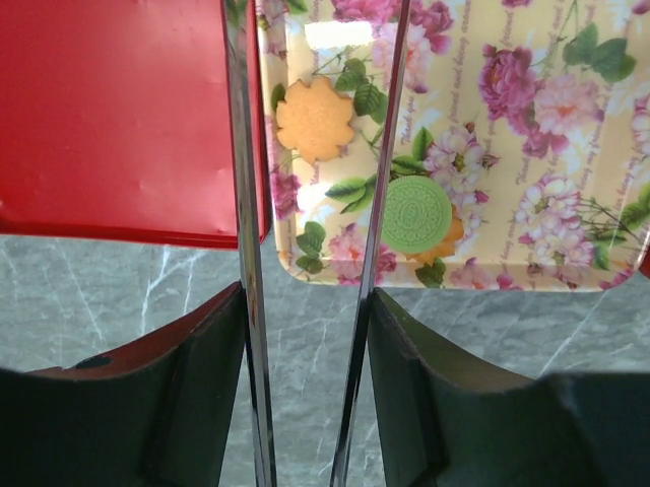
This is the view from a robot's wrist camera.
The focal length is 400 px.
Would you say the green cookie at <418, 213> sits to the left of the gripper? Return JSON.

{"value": false}

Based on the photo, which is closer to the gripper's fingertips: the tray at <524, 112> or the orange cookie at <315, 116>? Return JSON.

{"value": "orange cookie"}

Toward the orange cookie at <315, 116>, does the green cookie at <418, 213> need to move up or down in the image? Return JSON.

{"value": "up"}

